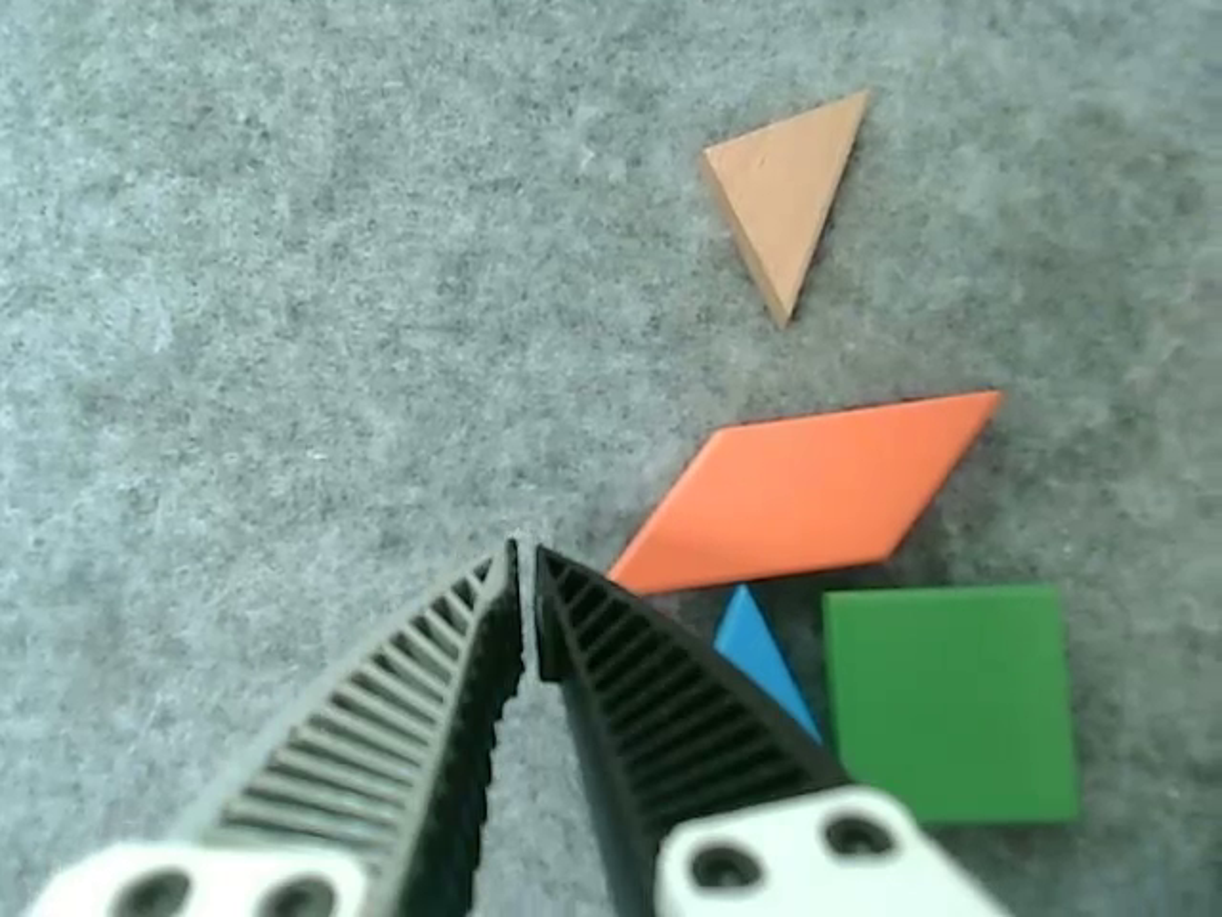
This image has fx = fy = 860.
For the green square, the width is 3.7 cm.
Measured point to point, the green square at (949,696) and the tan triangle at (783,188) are 9.2 cm apart.
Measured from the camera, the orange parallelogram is 13.7 cm away.
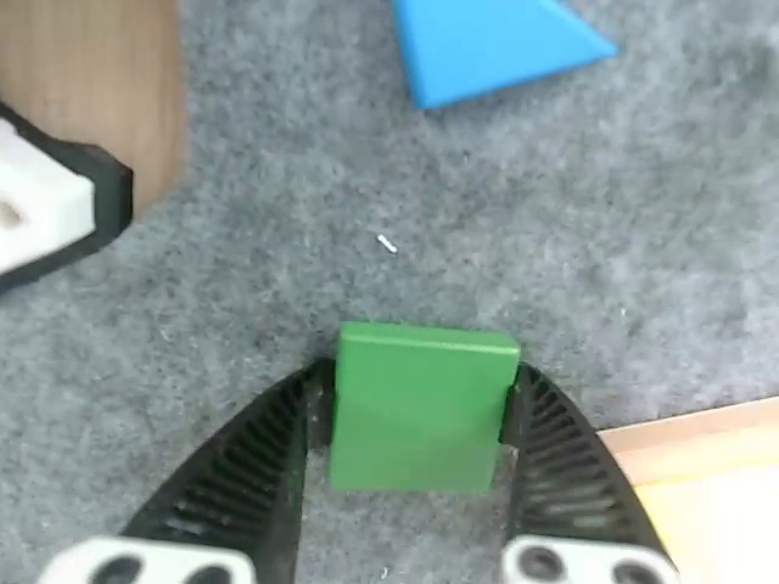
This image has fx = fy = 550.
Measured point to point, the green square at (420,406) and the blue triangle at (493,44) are 7.1 cm apart.
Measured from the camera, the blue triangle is 9.5 cm away.
